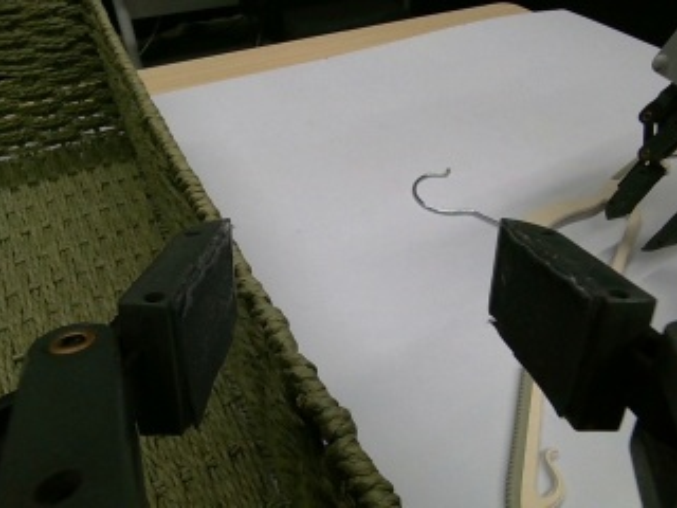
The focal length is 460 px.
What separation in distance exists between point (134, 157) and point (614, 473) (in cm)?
36.9

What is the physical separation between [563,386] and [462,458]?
0.153 metres

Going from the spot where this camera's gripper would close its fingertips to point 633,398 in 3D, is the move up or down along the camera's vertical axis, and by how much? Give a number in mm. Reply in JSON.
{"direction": "down", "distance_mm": 17}

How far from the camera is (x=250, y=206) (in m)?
0.328

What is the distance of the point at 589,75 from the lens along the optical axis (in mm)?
515

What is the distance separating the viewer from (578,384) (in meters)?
0.077

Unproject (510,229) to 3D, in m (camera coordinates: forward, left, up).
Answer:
(0.098, -0.037, 0.005)

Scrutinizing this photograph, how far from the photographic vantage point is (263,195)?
0.337 m

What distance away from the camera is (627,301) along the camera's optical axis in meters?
0.071

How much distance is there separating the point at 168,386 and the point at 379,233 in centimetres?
25.0

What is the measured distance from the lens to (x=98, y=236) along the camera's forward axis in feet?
0.970

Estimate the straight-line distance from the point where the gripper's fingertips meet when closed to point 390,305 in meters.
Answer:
0.164

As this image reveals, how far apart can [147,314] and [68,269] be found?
24.4cm

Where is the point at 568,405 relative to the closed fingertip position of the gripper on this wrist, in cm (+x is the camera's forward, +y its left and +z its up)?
(-3.3, -3.0, -2.0)

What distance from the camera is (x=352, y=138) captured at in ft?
1.296

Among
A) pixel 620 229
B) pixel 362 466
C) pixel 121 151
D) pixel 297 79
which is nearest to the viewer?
pixel 362 466

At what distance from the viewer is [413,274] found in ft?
0.960

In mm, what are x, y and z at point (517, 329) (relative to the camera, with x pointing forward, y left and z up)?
(95, -37, -16)

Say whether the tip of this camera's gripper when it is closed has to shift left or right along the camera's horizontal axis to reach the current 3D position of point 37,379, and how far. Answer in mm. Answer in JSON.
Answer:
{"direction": "left", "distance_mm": 51}

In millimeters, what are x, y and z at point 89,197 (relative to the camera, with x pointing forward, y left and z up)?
(322, 176, 40)

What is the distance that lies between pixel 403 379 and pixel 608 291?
0.177 m

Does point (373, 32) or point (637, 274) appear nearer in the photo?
point (637, 274)

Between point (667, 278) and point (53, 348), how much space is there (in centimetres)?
35.4

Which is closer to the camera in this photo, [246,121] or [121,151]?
[121,151]

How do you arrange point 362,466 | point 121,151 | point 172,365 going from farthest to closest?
point 121,151 > point 362,466 > point 172,365

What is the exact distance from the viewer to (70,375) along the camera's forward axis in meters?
0.063

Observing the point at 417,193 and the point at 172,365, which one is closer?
the point at 172,365
